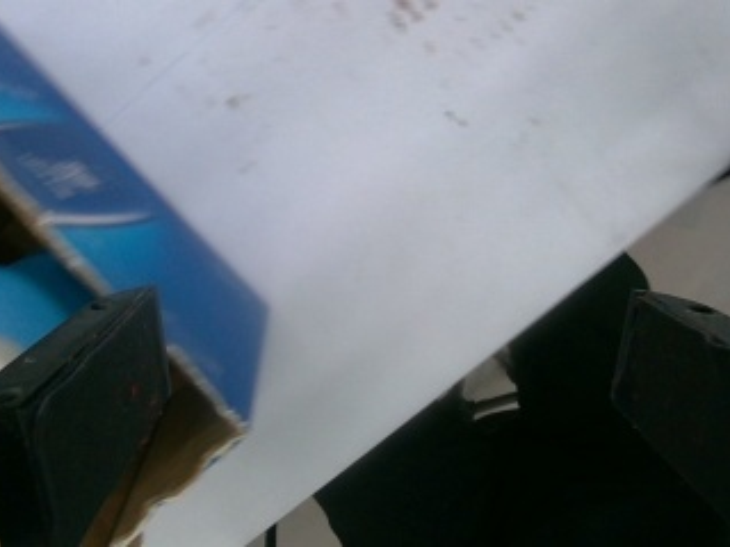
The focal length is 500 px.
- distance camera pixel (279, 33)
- 12.4 in
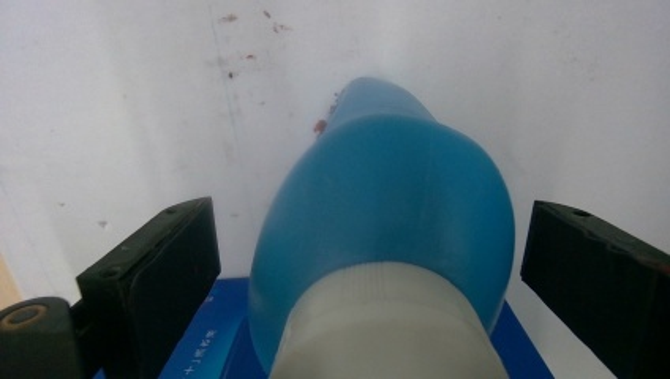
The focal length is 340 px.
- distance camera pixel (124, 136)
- 9.2 in
